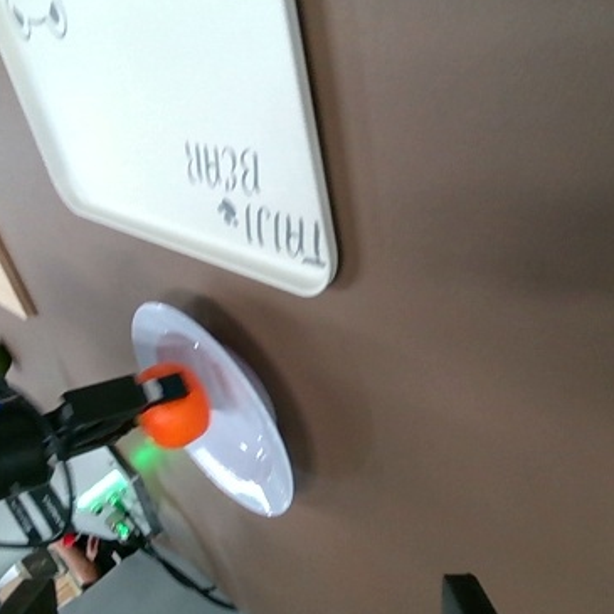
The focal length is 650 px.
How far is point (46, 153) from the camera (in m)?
0.605
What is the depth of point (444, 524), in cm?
44.5
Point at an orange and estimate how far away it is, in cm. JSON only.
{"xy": [174, 409], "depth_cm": 55.7}
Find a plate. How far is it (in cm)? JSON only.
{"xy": [241, 438], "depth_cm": 60.9}
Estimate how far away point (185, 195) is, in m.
0.474
